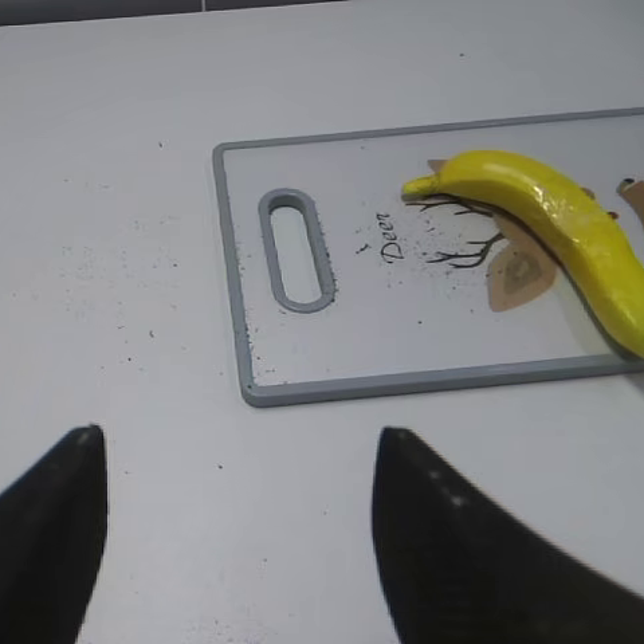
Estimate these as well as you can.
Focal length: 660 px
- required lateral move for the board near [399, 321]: Right
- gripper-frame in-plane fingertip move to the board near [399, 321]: Right by 10.2 cm, then down by 8.1 cm
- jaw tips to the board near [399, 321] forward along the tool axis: 27.7 cm
